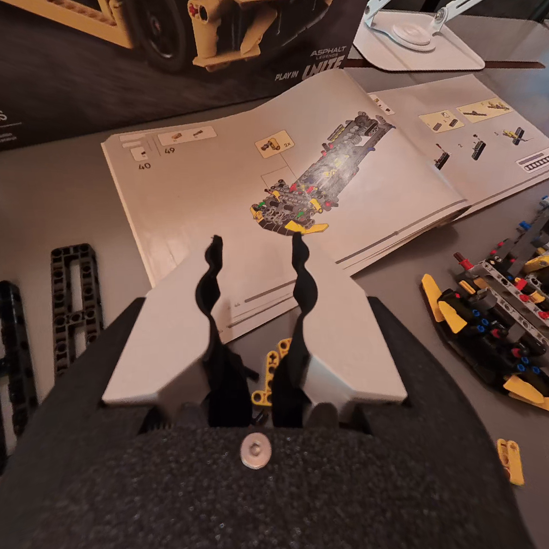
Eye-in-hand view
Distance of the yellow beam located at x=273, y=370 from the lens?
It's roughly 6.5 inches from the lens.

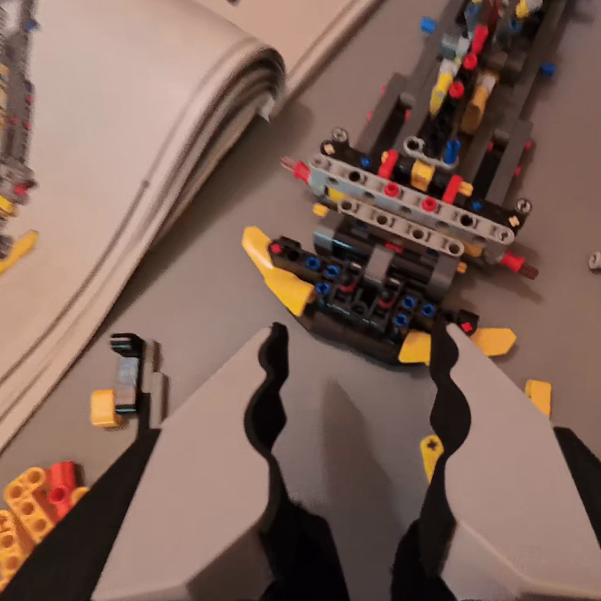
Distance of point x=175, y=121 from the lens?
It's roughly 7.8 inches from the lens.

